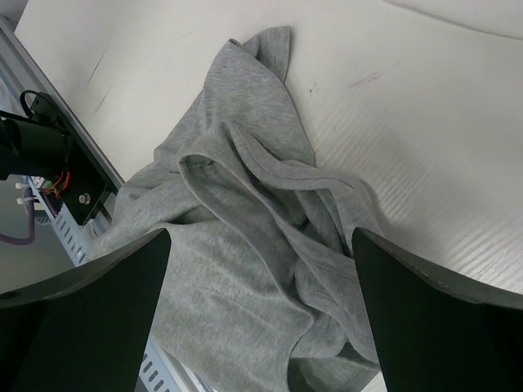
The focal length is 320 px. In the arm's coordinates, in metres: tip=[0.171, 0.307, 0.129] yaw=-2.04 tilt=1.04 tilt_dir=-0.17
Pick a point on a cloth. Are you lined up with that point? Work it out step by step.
Cloth: at (260, 302)
Spot straight below the gripper: (303, 235)
Error right in the image ≈ -0.053 m
Error up in the image ≈ -0.056 m
Image right, in the arm's axes = (cos(yaw), sin(yaw)) = (cos(-2.04), sin(-2.04)) = (-0.452, -0.892)
Image up, in the arm's axes = (-sin(yaw), cos(yaw)) = (0.892, -0.452)
Move = error right * image right + error up * image up = -0.053 * (-0.452, -0.892) + (-0.056) * (0.892, -0.452) = (-0.026, 0.073) m
New position = tip + move = (0.171, 0.307) + (-0.026, 0.073) = (0.145, 0.380) m
Length of the move = sqrt((-0.026)^2 + 0.073^2) = 0.077 m
Lined up (within 0.02 m)? 0.077 >= 0.02, so no
